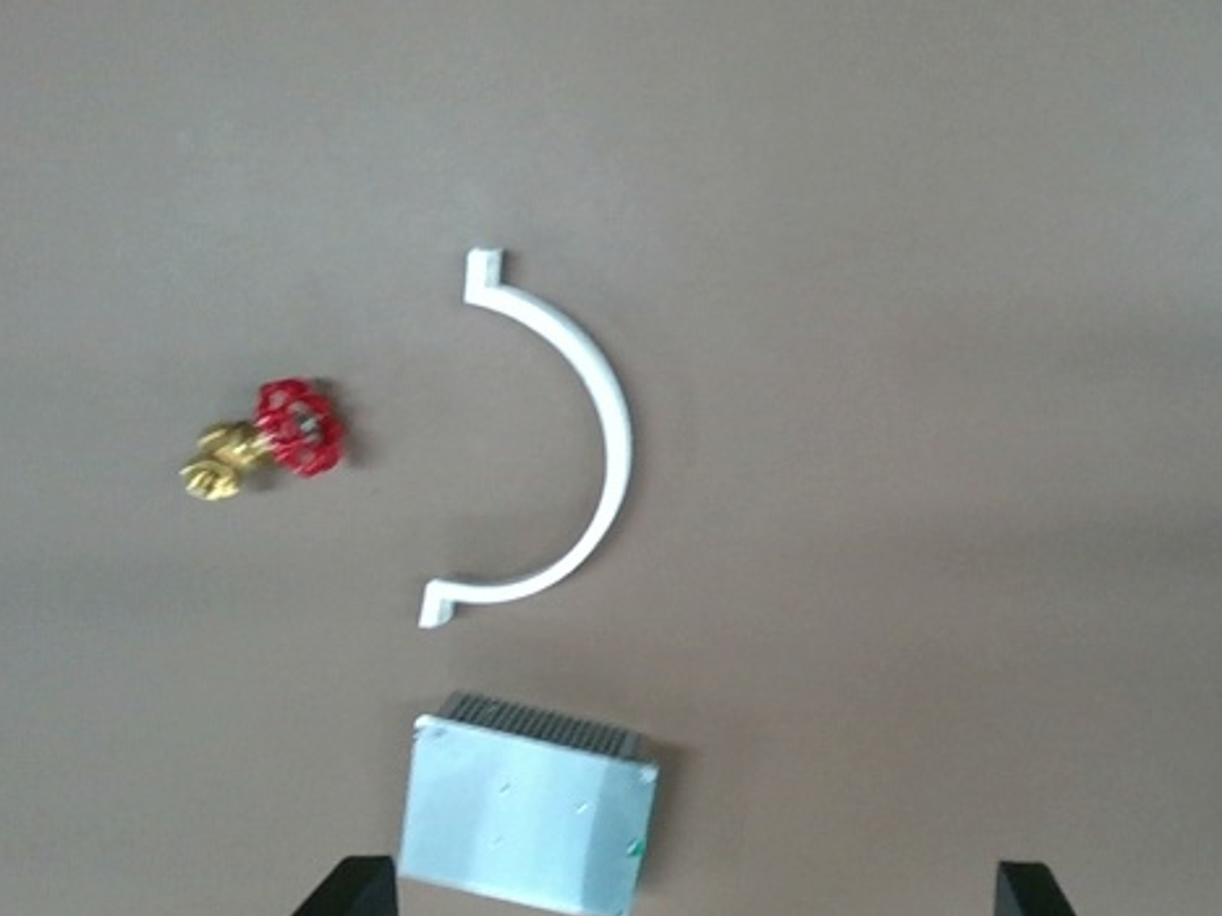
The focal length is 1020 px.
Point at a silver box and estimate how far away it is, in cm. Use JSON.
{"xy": [527, 796], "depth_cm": 54.3}
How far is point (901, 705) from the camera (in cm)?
55.9
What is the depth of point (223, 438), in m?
0.518
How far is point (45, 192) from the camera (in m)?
0.514
